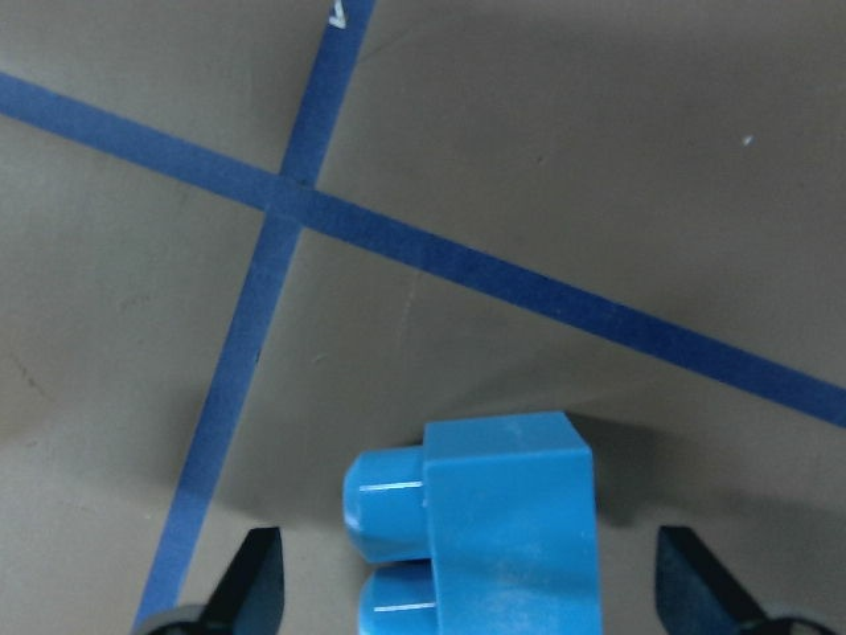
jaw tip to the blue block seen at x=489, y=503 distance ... 1.1 inches
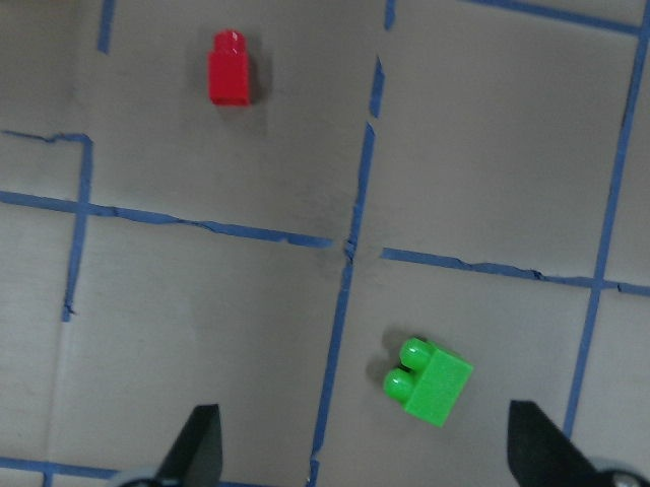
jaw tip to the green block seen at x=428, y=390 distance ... 10.7 inches
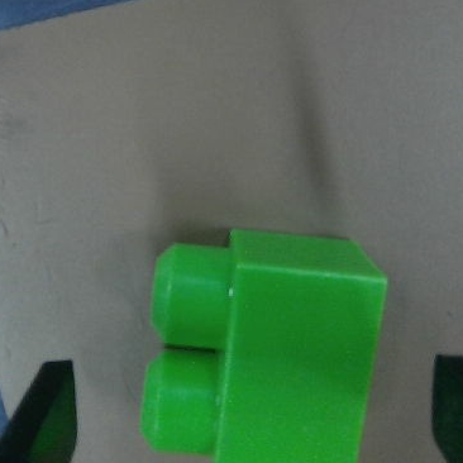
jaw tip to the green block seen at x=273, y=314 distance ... 1.0 inches
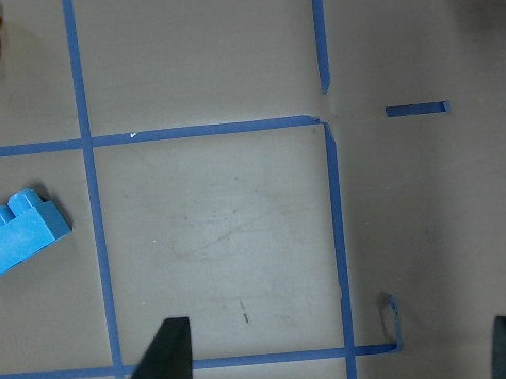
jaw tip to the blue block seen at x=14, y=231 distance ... 16.7 inches
